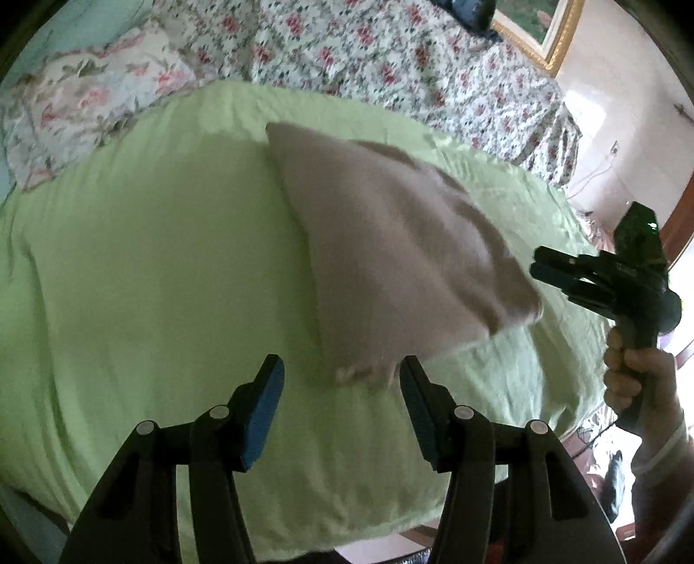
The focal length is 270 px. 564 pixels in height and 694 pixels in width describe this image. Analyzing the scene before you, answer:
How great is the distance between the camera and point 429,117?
567mm

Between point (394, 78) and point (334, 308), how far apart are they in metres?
0.61

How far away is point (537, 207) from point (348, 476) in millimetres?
733

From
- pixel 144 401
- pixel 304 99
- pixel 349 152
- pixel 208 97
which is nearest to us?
pixel 144 401

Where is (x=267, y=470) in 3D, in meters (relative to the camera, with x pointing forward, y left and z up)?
(0.128, 0.043, -0.104)

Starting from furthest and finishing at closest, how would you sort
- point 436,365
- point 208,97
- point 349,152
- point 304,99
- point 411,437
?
point 304,99 > point 208,97 > point 349,152 > point 436,365 > point 411,437

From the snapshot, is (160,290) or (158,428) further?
(160,290)

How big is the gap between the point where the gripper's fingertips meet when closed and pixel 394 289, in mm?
66

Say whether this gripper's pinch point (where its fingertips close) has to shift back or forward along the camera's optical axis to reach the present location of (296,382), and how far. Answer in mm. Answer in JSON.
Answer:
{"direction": "forward", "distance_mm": 34}

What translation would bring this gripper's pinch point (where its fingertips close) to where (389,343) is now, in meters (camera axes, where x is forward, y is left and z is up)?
(0.028, -0.029, 0.003)

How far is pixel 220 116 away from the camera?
0.34 metres

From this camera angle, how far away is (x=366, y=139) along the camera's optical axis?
1.387 feet

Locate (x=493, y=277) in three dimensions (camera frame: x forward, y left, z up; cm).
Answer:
(23.9, -15.3, 1.4)

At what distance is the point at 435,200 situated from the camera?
25.3 cm

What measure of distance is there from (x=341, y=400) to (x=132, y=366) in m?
0.14

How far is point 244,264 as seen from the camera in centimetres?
20.6

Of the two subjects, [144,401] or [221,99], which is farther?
[221,99]

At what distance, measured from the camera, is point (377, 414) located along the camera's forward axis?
0.17m

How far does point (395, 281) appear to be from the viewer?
0.579ft

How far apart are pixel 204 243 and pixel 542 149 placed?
1.04 metres

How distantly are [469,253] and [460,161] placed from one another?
0.42m

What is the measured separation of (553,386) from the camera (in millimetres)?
240

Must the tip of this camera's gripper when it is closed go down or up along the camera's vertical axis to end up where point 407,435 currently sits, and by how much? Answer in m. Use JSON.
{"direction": "down", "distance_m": 0.064}

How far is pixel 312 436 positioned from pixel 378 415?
1.83 inches

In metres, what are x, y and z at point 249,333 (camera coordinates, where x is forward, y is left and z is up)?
(0.174, 0.063, -0.029)

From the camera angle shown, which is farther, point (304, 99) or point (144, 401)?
point (304, 99)

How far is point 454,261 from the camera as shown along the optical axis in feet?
0.72
